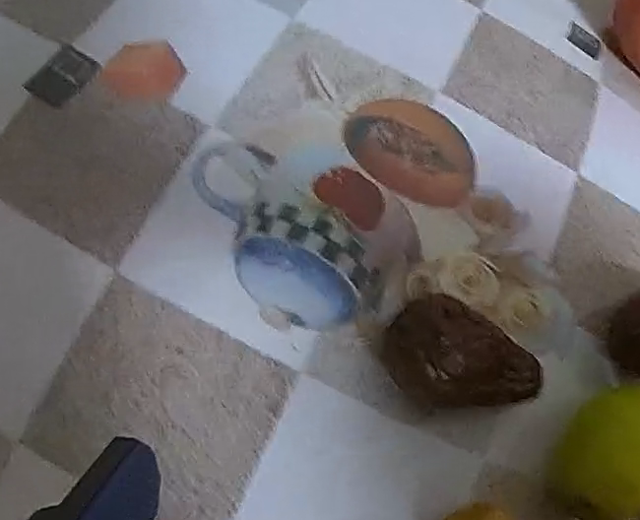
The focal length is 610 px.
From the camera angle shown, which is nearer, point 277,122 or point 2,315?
point 2,315

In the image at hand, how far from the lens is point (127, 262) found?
0.19m

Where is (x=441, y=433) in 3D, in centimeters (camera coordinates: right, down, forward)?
(3.9, 5.7, 18.8)

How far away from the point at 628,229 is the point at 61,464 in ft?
0.75

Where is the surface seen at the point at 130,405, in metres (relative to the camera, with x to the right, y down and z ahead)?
(-0.058, 0.043, 0.172)

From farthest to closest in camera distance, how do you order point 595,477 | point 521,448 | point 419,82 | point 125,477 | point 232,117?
point 419,82
point 232,117
point 521,448
point 595,477
point 125,477

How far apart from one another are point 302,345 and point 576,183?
0.436 feet

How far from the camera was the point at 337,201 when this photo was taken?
211mm

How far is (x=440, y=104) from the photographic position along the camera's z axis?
233 millimetres

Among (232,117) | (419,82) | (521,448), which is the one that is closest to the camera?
(521,448)

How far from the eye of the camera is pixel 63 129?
7.82 inches

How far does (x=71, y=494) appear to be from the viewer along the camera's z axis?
89 millimetres

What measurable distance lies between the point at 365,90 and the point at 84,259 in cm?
12.3

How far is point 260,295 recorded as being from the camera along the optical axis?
194 millimetres

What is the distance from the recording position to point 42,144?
0.20 m

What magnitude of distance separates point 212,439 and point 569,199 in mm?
165

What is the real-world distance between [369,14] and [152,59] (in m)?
0.09

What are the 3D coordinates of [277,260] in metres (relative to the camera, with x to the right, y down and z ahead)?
(-0.014, 0.000, 0.199)

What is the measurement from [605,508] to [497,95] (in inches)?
6.65

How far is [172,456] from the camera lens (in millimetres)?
168

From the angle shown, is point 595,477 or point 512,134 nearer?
point 595,477

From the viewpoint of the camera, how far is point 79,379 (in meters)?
0.17

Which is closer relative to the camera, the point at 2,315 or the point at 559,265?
the point at 2,315
